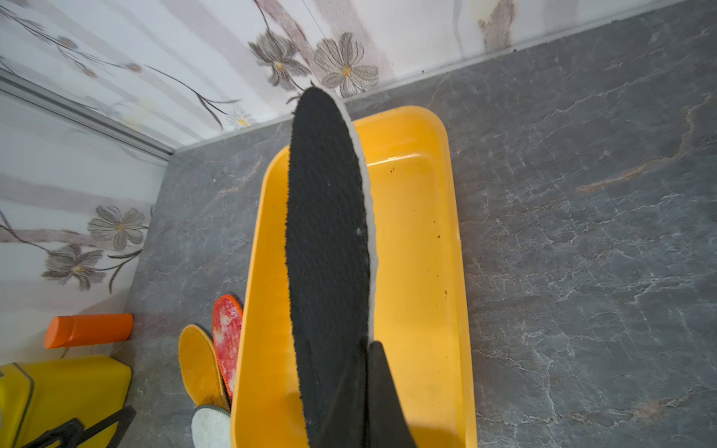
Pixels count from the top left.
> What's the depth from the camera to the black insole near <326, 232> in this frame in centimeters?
11.1 centimeters
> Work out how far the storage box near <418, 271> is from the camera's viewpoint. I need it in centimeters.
28.9 centimeters
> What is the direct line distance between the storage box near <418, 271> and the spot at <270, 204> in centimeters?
21.4 centimeters
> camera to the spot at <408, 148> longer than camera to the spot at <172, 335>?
no
